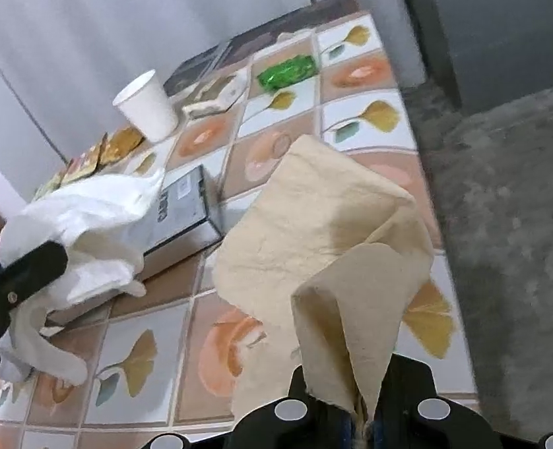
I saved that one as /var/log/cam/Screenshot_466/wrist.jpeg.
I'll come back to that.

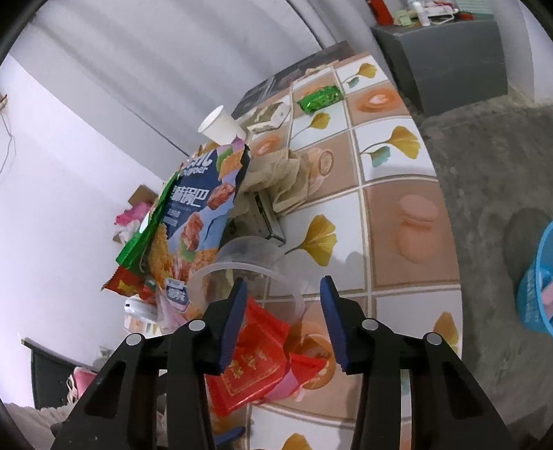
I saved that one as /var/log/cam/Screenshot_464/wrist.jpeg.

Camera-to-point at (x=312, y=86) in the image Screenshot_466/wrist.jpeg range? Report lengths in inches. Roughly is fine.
17

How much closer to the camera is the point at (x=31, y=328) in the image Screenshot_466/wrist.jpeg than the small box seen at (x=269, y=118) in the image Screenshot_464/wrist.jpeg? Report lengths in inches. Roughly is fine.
7

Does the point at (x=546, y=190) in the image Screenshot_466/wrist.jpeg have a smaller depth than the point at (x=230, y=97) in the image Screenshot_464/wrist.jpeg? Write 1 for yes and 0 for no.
1

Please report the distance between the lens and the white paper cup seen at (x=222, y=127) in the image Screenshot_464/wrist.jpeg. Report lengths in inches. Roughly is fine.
15

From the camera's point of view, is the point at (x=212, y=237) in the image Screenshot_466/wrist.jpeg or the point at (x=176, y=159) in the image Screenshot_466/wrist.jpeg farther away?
point at (x=176, y=159) in the image Screenshot_466/wrist.jpeg

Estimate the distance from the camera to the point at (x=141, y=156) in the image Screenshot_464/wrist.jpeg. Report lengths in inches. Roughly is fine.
51

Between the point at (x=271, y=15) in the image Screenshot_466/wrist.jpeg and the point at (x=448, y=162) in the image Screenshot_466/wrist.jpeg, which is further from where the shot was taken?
point at (x=271, y=15) in the image Screenshot_466/wrist.jpeg

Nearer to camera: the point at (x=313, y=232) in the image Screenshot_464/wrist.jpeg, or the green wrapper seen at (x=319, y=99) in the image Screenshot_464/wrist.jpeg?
point at (x=313, y=232) in the image Screenshot_464/wrist.jpeg

